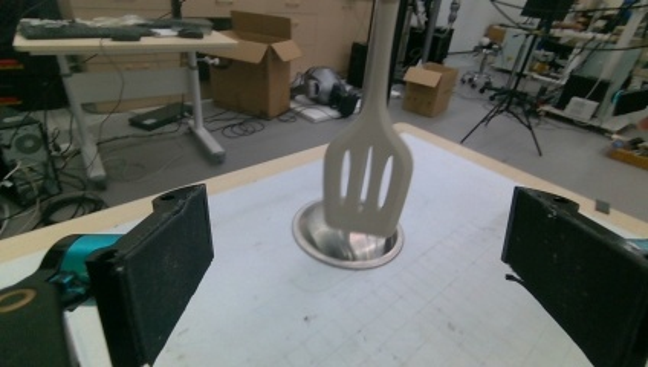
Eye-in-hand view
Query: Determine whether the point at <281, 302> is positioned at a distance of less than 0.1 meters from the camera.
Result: no
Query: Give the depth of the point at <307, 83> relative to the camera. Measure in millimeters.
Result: about 2666 millimeters
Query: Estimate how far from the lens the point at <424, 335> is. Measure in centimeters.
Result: about 32 centimeters
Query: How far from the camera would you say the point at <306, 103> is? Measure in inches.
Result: about 106 inches
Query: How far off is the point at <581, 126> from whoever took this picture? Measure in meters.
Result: about 3.01 meters
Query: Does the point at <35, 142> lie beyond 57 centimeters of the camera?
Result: yes
